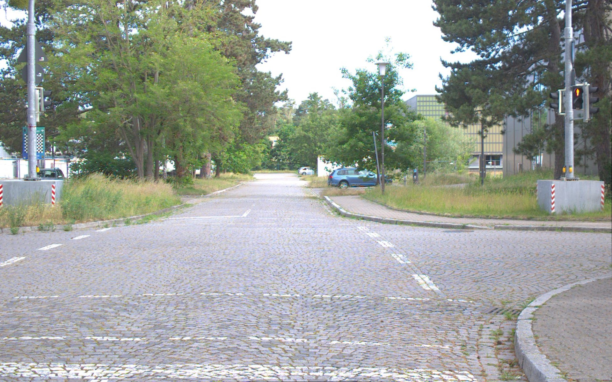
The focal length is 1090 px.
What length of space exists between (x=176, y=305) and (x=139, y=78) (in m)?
49.2

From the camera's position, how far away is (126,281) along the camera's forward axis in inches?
557

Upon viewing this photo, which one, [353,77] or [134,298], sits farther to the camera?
[353,77]

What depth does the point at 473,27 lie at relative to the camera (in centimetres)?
4294

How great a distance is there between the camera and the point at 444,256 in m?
17.7

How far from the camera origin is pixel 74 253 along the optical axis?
61.0ft

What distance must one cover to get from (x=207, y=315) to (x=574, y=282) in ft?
19.3

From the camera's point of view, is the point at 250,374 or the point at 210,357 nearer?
the point at 250,374

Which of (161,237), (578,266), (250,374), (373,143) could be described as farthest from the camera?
(373,143)

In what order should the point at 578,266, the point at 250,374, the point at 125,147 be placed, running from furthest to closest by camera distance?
the point at 125,147
the point at 578,266
the point at 250,374

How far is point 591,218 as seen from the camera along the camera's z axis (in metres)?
28.0

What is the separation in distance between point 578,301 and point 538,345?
297 cm

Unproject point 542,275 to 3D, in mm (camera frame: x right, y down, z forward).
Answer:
(3343, 1224, 15271)

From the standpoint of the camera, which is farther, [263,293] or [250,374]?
[263,293]

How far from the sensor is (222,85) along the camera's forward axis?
186ft

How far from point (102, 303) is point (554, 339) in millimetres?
5053

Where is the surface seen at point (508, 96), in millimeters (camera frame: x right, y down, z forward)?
(7793, -3437, 41633)

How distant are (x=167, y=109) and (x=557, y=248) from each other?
3940cm

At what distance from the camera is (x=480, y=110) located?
4227 centimetres

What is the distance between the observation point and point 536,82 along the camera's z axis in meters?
43.0

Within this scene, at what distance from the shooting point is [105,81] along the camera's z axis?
58400 millimetres

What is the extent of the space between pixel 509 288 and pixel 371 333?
4260 millimetres

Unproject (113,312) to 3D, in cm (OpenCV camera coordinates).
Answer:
(-196, 129, 1123)
